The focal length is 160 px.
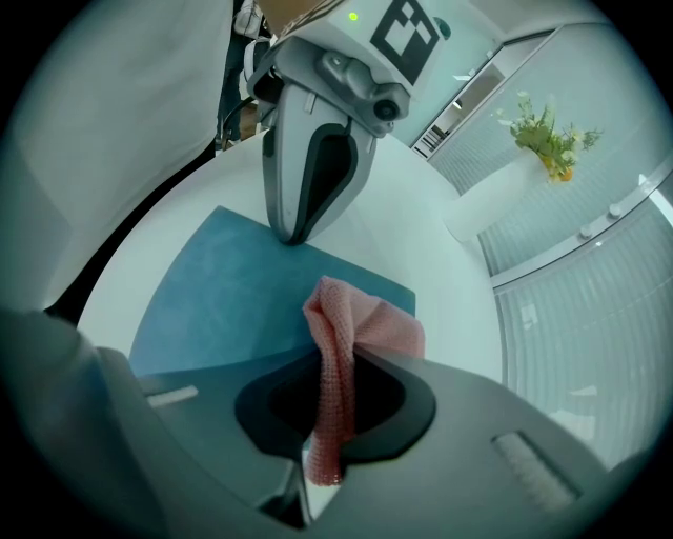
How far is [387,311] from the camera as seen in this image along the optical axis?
0.118 metres

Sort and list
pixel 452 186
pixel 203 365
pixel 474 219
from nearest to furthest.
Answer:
pixel 203 365 → pixel 474 219 → pixel 452 186

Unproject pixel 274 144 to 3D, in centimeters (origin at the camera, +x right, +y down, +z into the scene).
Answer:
(-3.7, -6.9, 7.6)

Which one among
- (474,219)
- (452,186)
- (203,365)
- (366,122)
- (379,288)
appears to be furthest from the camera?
(452,186)

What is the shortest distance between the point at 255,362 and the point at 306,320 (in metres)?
0.047

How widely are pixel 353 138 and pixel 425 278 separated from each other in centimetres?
17.7

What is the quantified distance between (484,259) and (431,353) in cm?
37.6

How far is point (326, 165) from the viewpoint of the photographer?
114mm

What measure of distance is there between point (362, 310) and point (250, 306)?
3.02 inches

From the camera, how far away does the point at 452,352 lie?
6.22 inches

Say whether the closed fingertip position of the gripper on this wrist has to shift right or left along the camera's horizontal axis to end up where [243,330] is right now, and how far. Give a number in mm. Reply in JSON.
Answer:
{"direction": "left", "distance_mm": 53}

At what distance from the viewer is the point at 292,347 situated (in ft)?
0.312

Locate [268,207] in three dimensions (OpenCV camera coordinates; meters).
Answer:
(-0.049, -0.040, 0.104)

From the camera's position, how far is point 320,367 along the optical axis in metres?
0.088

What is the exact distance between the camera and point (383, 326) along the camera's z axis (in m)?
0.111

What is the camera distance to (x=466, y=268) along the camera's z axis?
0.263 m

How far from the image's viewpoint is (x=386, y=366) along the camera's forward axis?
7.0cm

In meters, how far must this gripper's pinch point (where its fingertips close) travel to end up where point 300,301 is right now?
0.033

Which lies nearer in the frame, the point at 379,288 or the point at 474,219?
the point at 379,288

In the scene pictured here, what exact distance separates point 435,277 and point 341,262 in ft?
0.494

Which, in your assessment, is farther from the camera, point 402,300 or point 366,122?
point 402,300

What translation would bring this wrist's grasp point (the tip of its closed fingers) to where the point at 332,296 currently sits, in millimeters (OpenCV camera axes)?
(4, -33, -7)

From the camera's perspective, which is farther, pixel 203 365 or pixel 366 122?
pixel 366 122

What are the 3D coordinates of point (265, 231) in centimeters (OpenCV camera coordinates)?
(-6.0, -2.7, 12.4)

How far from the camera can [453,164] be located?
0.677 metres

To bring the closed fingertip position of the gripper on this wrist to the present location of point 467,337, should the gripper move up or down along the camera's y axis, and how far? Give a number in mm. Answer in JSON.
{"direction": "down", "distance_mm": 54}

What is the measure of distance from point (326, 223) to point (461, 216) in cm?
31.6
